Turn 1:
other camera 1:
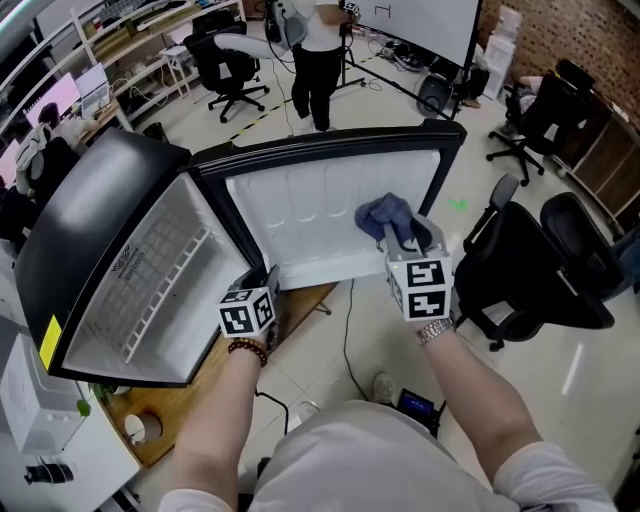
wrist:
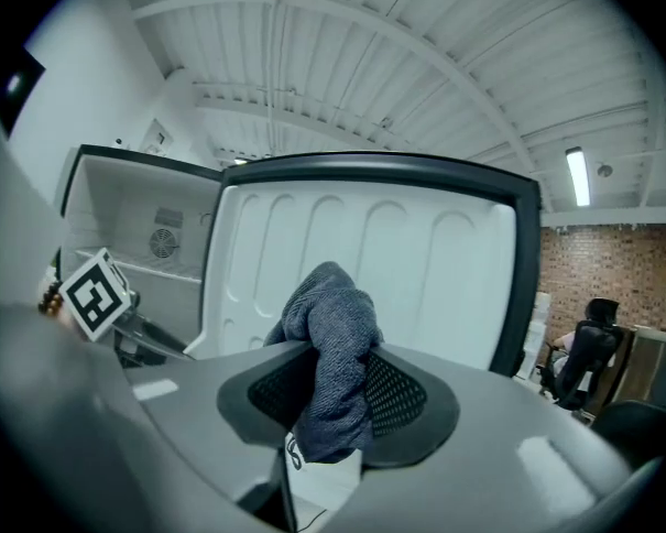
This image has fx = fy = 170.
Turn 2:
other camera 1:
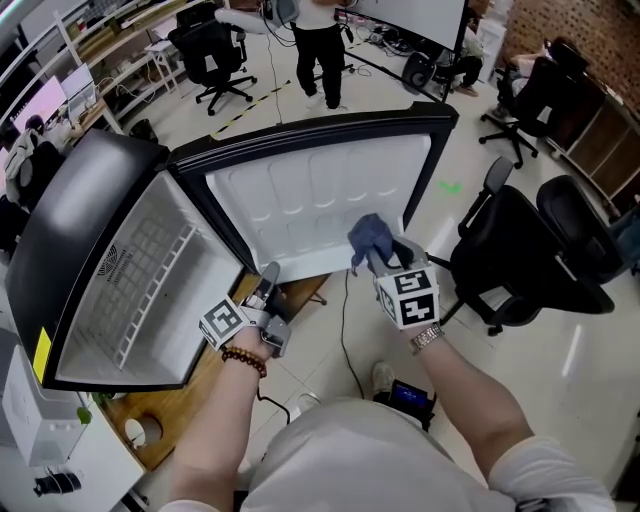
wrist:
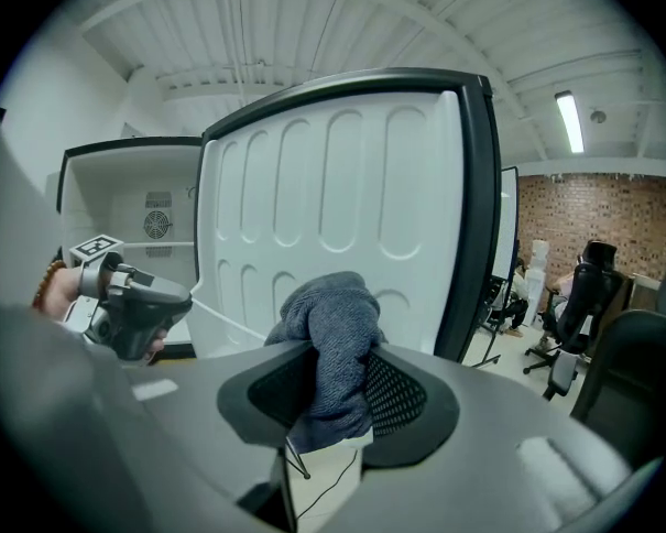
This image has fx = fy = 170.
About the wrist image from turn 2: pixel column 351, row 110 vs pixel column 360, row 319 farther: Pixel column 351, row 110
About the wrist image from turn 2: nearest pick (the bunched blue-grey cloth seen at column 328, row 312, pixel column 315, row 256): The bunched blue-grey cloth seen at column 328, row 312
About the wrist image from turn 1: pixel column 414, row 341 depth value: 13.0 cm
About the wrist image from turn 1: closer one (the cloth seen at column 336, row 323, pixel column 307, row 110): The cloth seen at column 336, row 323
